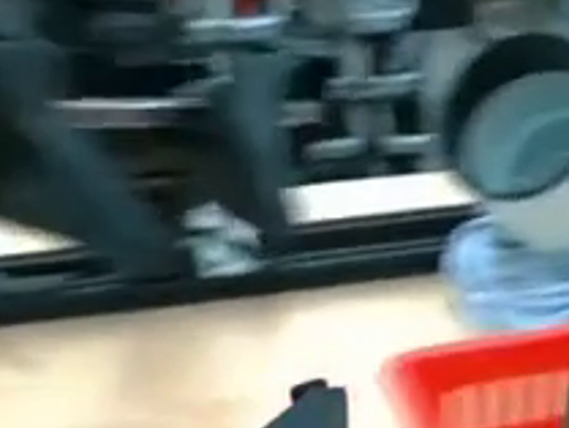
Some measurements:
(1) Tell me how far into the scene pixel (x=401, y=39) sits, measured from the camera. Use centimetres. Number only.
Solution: 218.9
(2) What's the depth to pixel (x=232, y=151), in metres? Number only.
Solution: 0.312
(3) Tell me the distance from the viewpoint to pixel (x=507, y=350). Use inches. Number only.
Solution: 9.4
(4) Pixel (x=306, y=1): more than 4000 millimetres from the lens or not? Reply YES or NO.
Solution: NO
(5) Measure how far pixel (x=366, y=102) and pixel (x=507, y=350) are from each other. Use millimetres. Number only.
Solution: 2034
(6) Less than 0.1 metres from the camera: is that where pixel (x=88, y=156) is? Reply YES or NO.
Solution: NO
